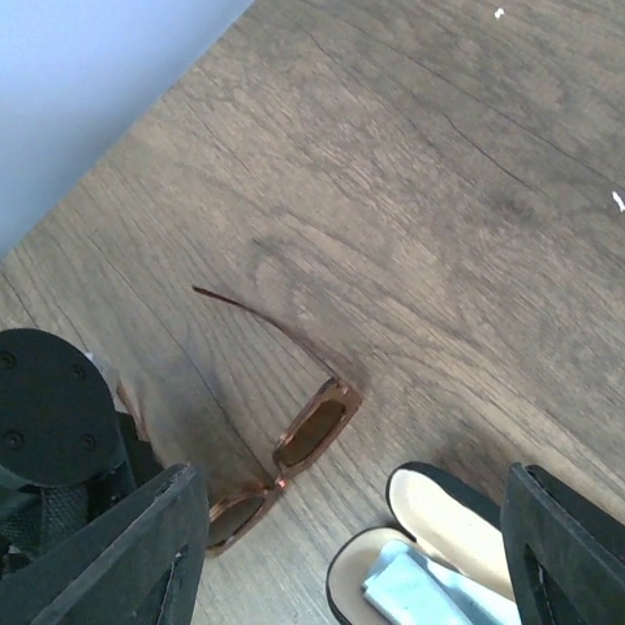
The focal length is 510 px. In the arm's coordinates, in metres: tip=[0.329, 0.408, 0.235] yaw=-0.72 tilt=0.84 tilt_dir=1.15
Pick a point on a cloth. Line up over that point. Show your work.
Cloth: at (408, 586)
Spot straight below the gripper: (461, 500)
Error right in the picture ≈ -0.033 m
Error up in the picture ≈ -0.042 m
Picture right, in the arm's axes = (cos(yaw), sin(yaw)) = (cos(-0.72), sin(-0.72)) = (0.752, -0.659)
Picture up, in the arm's axes = (-sin(yaw), cos(yaw)) = (0.659, 0.752)
Move = error right × picture right + error up × picture up = -0.033 × (0.752, -0.659) + (-0.042) × (0.659, 0.752) = (-0.052, -0.010) m
New position = tip + move = (0.329, 0.408) + (-0.052, -0.010) = (0.277, 0.398) m
Distance to move = √((-0.052)² + (-0.010)²) = 0.053 m
Lined up already (within 0.02 m)? 0.053 ≥ 0.02, so no
